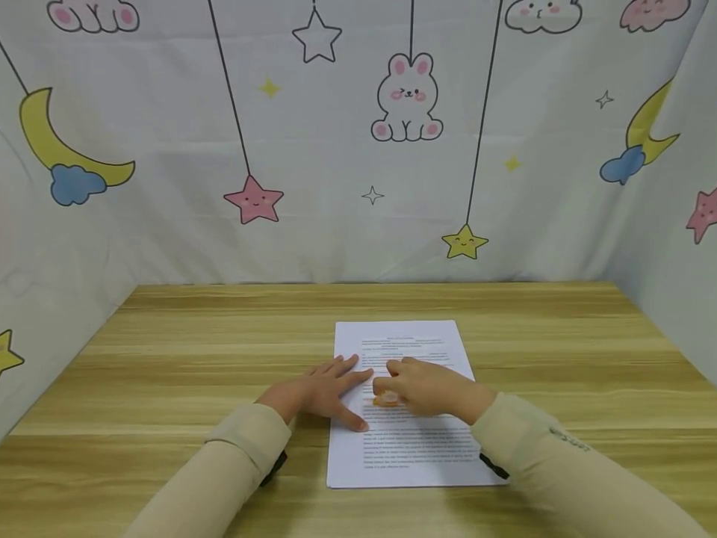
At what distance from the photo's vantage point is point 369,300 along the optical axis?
71.7 cm

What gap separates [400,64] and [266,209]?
1.140 feet

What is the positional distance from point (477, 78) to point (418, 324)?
450mm

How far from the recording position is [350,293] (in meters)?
0.74

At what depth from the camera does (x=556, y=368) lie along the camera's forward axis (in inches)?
22.21

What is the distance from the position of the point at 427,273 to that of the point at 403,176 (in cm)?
24.0

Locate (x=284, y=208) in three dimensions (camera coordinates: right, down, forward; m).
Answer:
(-0.138, -0.125, 0.685)

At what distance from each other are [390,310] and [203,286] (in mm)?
396

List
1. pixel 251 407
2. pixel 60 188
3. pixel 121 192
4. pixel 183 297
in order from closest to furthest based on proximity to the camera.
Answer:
1. pixel 251 407
2. pixel 60 188
3. pixel 121 192
4. pixel 183 297

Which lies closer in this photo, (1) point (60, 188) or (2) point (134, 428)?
(2) point (134, 428)

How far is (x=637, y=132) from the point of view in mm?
585

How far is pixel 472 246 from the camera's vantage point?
0.73 m

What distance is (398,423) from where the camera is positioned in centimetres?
49.9

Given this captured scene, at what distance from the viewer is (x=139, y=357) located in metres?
0.61

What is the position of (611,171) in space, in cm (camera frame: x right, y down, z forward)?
(43.3, -18.5, 62.0)

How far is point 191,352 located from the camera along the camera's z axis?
61.5cm

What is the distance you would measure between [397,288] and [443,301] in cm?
10.1

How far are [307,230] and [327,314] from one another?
0.18m

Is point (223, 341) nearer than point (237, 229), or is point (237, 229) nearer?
point (223, 341)

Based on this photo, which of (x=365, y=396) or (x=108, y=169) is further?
(x=108, y=169)

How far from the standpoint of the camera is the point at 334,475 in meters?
0.44

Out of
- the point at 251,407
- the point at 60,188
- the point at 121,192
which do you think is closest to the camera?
the point at 251,407

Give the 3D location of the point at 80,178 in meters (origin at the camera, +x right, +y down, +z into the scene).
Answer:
(-0.474, -0.172, 0.629)
